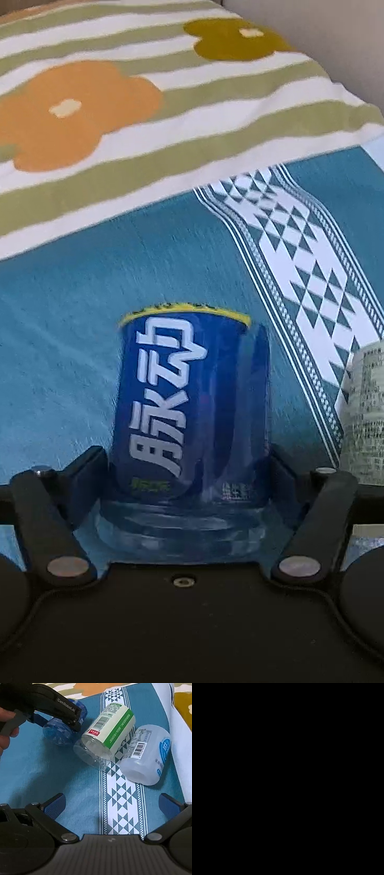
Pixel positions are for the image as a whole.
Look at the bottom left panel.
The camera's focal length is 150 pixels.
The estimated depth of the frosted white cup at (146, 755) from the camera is 17.2 centimetres.
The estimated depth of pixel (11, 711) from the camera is 16.1 centimetres.
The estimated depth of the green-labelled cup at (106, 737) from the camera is 20.4 centimetres.
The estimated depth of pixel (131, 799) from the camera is 21.6 centimetres.
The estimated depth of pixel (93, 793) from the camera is 23.7 centimetres.
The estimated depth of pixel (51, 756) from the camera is 29.1 centimetres.
